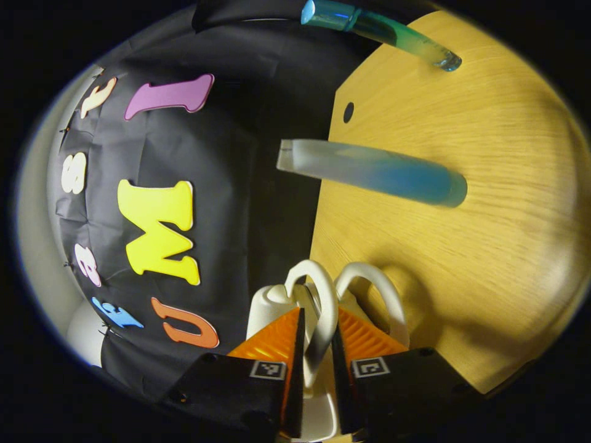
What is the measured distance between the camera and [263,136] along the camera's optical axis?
38.6 centimetres

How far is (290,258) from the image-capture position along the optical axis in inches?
18.00

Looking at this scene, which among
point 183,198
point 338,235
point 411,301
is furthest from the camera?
point 183,198

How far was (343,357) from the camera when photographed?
0.070 m

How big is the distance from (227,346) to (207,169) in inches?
25.60

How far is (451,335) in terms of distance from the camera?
0.071 m

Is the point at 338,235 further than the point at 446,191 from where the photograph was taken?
Yes

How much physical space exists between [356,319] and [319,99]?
0.468 m

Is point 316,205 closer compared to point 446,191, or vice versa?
point 446,191

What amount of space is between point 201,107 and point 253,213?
33.4cm

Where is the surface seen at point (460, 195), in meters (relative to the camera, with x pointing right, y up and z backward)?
(0.096, 0.018, -0.083)

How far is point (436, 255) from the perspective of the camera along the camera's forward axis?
10.3 cm

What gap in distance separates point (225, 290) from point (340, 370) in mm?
482

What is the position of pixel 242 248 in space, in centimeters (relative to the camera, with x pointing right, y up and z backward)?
(-12.7, -7.3, -44.7)

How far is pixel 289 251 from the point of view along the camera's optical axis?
0.452 meters

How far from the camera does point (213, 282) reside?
46.8 cm

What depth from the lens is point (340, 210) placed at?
0.295 metres

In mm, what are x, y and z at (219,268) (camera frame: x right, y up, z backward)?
(-196, -134, -458)

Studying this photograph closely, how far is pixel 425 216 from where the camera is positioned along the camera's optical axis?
0.119 metres

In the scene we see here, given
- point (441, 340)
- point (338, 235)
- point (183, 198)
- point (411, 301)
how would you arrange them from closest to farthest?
point (441, 340) → point (411, 301) → point (338, 235) → point (183, 198)

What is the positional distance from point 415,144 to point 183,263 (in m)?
0.549

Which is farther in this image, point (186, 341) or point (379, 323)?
point (186, 341)

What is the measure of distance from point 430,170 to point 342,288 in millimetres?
122
